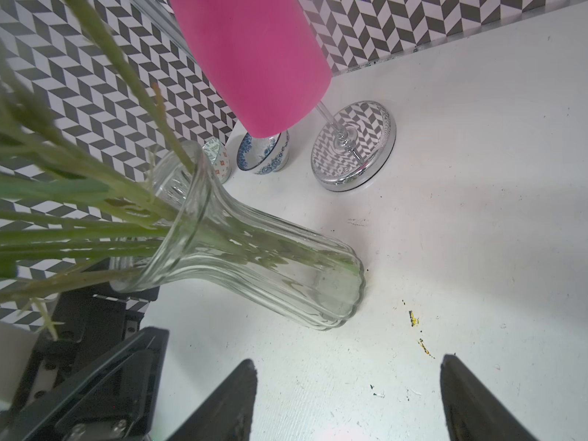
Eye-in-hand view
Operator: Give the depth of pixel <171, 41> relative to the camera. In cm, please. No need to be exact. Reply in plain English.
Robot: The range from the camera to pixel <171, 41> is 67cm.
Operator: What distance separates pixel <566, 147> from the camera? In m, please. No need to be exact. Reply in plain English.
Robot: Measured from the camera, pixel <566, 147> is 0.21m away.
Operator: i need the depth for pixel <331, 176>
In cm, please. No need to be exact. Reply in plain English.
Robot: The distance from the camera to pixel <331, 176> is 36cm.
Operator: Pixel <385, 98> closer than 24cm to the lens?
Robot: no
